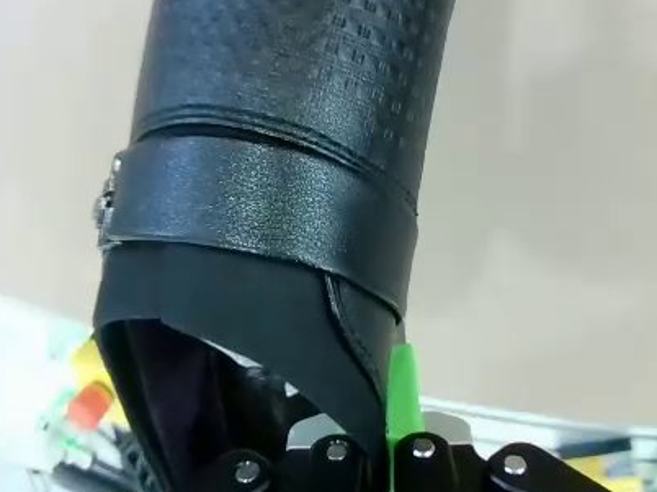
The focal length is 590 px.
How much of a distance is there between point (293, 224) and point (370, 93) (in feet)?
0.095

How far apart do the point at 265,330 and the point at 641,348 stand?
0.274 metres

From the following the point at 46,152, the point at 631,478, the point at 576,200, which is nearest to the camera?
the point at 576,200

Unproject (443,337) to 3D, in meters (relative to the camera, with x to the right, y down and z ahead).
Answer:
(0.064, 0.052, 0.328)

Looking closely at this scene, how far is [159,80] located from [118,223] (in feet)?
0.095

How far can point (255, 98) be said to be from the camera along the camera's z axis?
0.102 m

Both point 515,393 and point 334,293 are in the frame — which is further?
point 515,393

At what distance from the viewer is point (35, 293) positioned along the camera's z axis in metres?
0.417

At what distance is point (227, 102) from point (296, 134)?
0.046 ft

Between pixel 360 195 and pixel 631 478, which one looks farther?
pixel 631 478

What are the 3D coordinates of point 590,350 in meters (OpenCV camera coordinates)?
(0.145, 0.060, 0.306)

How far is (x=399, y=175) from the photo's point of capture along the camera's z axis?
4.51 inches

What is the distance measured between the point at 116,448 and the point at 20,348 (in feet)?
0.518

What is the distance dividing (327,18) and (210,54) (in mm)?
23

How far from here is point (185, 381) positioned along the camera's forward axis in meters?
0.141

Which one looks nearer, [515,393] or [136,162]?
[136,162]

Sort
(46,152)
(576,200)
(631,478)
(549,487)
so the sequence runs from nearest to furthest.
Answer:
(549,487) < (576,200) < (46,152) < (631,478)

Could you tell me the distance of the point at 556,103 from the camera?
25.8 centimetres

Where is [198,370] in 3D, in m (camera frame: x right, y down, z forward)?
(-0.032, 0.030, 0.141)

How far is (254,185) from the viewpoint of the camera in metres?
0.100

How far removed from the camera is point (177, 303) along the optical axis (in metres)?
0.100

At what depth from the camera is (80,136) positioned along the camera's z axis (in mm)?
344

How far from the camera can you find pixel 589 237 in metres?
0.280
